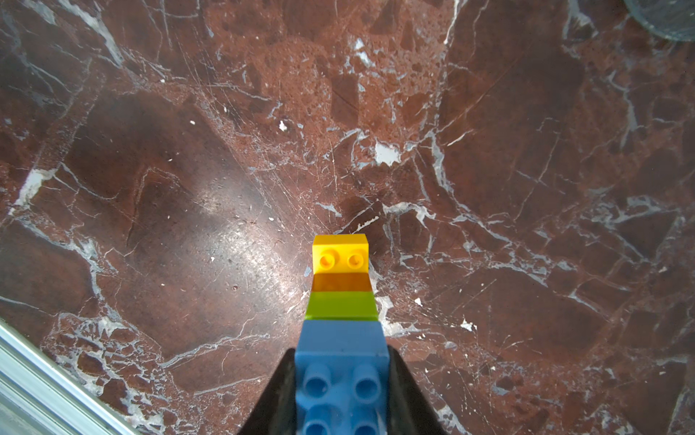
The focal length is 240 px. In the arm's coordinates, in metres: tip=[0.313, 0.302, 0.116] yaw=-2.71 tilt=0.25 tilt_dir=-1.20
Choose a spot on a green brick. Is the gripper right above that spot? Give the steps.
Green brick: at (331, 305)
Spot straight below the gripper: (341, 358)
Error right in the picture ≈ -0.005 m
Error up in the picture ≈ 0.009 m
Picture right, in the arm's axes = (cos(yaw), sin(yaw)) = (cos(-2.71), sin(-2.71)) = (-0.908, -0.418)
Picture up, in the arm's axes = (-sin(yaw), cos(yaw)) = (0.418, -0.908)
Move = error right × picture right + error up × picture up = -0.005 × (-0.908, -0.418) + 0.009 × (0.418, -0.908) = (0.008, -0.006) m
Goal = tip + move = (0.313, 0.302) + (0.008, -0.006) = (0.321, 0.296) m
Length of the move = √(0.008² + (-0.006)²) = 0.010 m
Lined up (within 0.02 m)? 0.010 < 0.02, so yes
